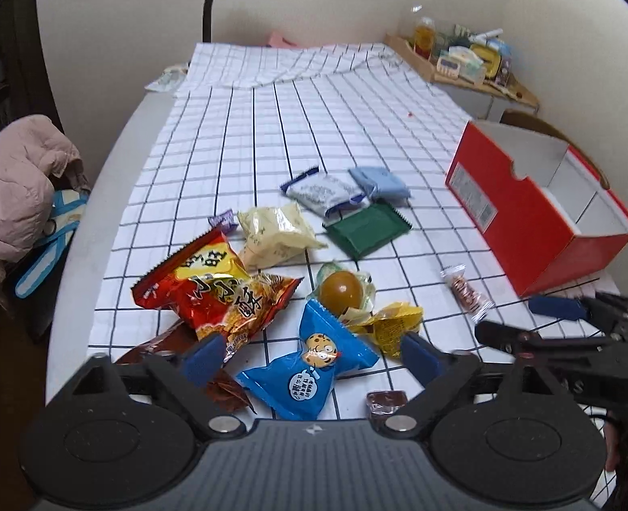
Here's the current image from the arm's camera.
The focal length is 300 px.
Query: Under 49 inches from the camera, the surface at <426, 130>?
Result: Yep.
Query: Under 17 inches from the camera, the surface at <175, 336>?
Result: Yep.
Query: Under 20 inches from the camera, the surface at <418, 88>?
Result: Nope.
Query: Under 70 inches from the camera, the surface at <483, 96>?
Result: Yep.
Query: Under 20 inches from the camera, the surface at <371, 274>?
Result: Yep.
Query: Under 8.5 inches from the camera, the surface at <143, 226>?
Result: Nope.
